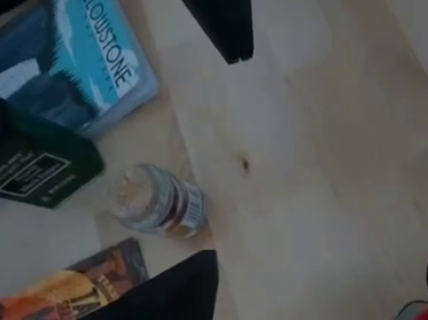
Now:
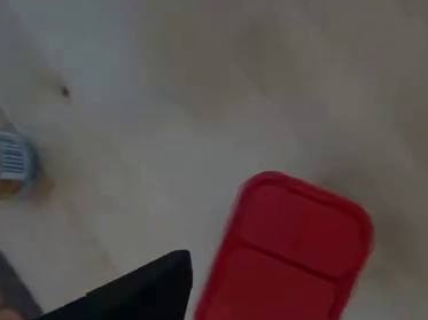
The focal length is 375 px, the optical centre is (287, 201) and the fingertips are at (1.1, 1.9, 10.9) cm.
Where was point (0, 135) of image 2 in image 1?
[190, 188]
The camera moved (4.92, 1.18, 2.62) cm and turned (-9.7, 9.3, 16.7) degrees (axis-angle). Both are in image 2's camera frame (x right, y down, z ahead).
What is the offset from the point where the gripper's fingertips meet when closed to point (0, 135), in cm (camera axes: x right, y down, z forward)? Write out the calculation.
In image 1: (190, 188)
Lens distortion: small
Without the rotation = (190, 188) rotated by (9.7, -9.3, -16.7) degrees = (111, 162)
Parallax in x = 111 - 0 = 111 px
Pixels from centre = 111 - 287 = -176 px
Depth = (focal length * move right - pixels from centre * move ahead) / parallax = (375 * 4.92 - (-176) * 2.62) / 111 = (1845 - (-461.12)) / 111 = 2306.12 / 111 = 20.8 cm
Right of the camera: about -16.2 cm
Down from the camera: about -3.7 cm
From the fingertips = (right, down, depth) - fingertips = (-16.2, -3.7, 20.8) - (1.1, 1.9, 10.9) = (-17.3, -5.6, 9.9) cm
Between the fingers? no
